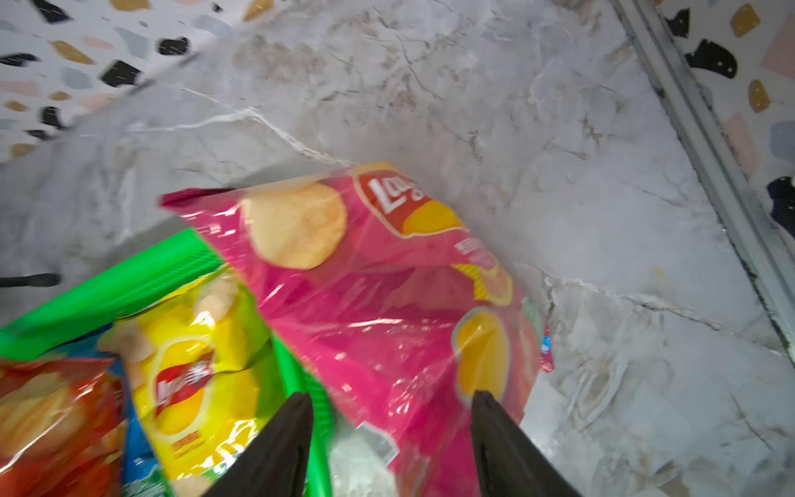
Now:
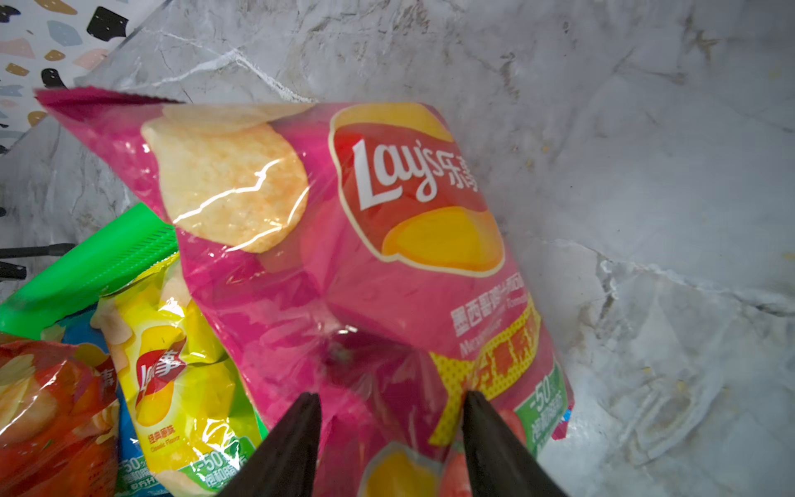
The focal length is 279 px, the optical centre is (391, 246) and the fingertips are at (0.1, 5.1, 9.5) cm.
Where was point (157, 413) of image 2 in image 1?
[184, 420]
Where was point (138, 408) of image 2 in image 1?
[159, 420]
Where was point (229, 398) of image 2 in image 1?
[254, 401]
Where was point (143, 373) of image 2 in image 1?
[161, 389]
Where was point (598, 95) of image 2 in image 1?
[535, 163]
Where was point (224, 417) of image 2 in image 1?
[251, 417]
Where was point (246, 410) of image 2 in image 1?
[270, 408]
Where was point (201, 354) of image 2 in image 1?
[230, 362]
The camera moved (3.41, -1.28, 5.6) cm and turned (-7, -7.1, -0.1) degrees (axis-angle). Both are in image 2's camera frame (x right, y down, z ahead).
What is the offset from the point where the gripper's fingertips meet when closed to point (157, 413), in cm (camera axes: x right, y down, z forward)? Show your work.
Same point in image 1: (184, 420)
Lens distortion: small
With the camera's turn undone = (184, 420) rotated by (7, 7.1, 0.1) degrees = (243, 365)
Disparity in x = 243 - 157 = 86 px
Pixels from centre = 243 - 391 = -148 px
Depth = (focal length * move right - pixels from centre * move ahead) / disparity = (279 * 3.41 - (-148) * 5.6) / 86 = (951.39 - (-828.8)) / 86 = 1780.19 / 86 = 20.7 cm
Right of the camera: about -17.4 cm
Down from the camera: about 11.6 cm
From the fingertips = (right, down, depth) - fingertips = (-17.4, 11.6, 20.7) - (0.1, 5.1, 9.5) = (-17.5, 6.5, 11.2) cm
Between the fingers? no
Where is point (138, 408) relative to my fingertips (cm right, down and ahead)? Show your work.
Same point in image 1: (159, 420)
Lens distortion: small
With the camera's turn undone = (159, 420) rotated by (7, 7.1, 0.1) degrees = (224, 363)
Disparity in x = 224 - 138 = 86 px
Pixels from centre = 224 - 391 = -167 px
Depth = (focal length * move right - pixels from centre * move ahead) / disparity = (279 * 3.41 - (-167) * 5.6) / 86 = (951.39 - (-935.2)) / 86 = 1886.59 / 86 = 21.9 cm
Right of the camera: about -20.0 cm
Down from the camera: about 11.8 cm
From the fingertips = (right, down, depth) - fingertips = (-20.0, 11.8, 21.9) - (0.1, 5.1, 9.5) = (-20.1, 6.7, 12.4) cm
Between the fingers? no
